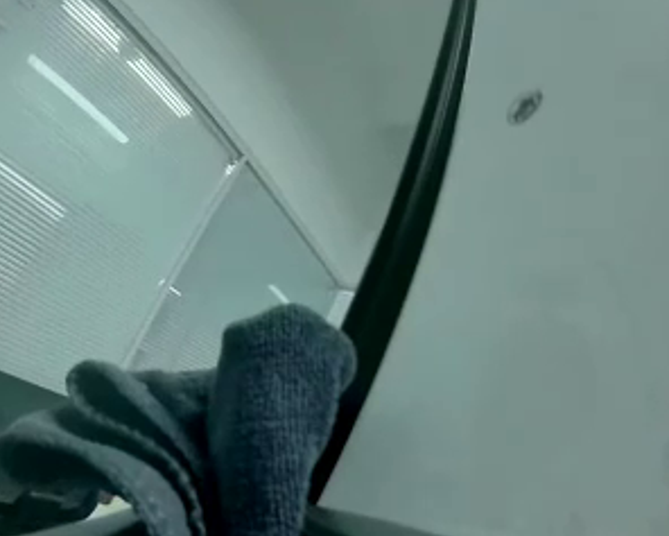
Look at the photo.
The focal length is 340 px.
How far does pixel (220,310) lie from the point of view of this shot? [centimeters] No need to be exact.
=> around 164 centimeters
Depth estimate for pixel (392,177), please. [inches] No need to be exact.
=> around 120 inches
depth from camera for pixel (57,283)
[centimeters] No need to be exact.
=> around 96 centimeters
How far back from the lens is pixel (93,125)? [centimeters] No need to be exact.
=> around 104 centimeters
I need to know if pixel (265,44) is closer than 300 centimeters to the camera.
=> yes
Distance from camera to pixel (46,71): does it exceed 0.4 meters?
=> yes
